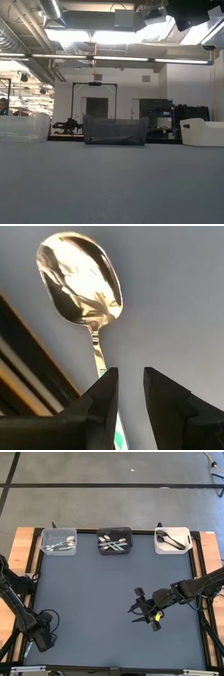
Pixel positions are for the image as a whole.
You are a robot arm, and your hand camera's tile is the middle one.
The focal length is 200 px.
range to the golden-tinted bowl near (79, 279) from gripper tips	2.2 inches.
